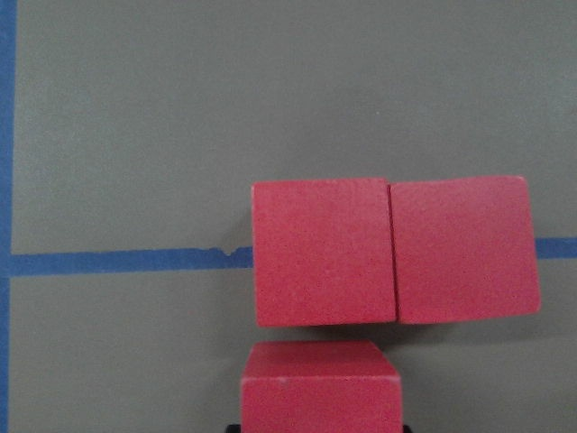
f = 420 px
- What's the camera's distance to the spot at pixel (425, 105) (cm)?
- Approximately 20.4cm
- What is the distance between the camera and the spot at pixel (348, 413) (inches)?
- Approximately 5.1in
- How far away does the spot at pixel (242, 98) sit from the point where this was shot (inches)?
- Approximately 7.9in
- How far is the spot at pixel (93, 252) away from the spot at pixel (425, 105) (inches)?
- Approximately 6.8in
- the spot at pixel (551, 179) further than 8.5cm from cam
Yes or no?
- Yes
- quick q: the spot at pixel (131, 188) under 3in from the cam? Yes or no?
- No
